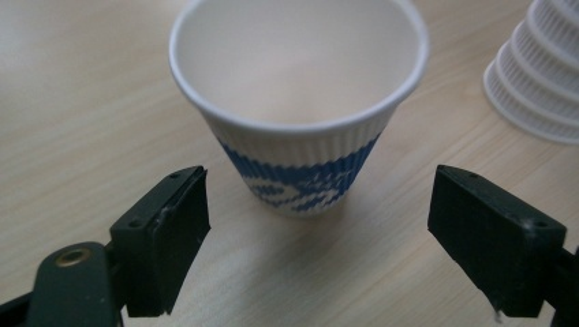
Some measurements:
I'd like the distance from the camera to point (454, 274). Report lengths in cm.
~13.8 centimetres.
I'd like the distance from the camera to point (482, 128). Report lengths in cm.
~17.6 centimetres.
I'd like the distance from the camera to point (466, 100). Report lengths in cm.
~18.6 centimetres.
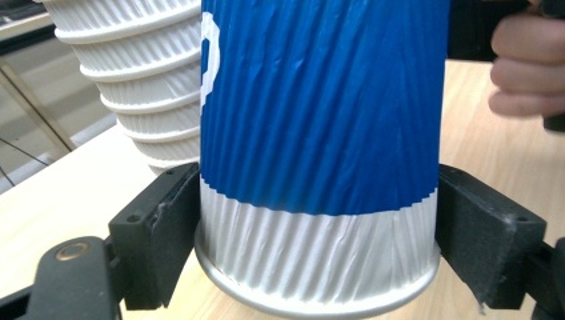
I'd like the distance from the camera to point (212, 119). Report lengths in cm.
~6.7 centimetres.
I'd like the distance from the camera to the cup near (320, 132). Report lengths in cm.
~5.5 centimetres.
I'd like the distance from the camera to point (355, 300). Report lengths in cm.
~6.0 centimetres.
